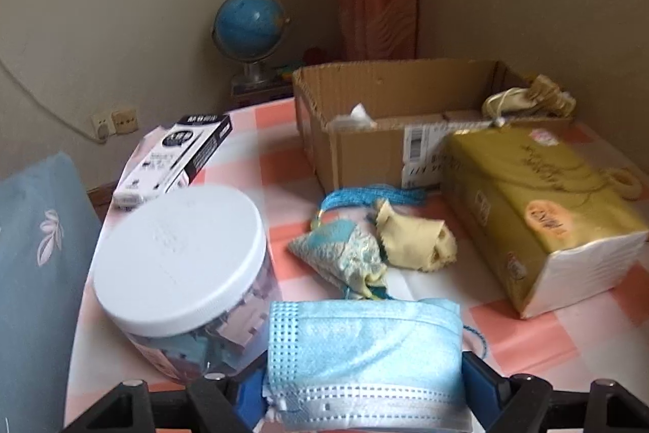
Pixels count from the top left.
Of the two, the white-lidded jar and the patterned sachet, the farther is the patterned sachet.
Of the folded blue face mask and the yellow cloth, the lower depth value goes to the folded blue face mask.
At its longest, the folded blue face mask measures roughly 7 cm.
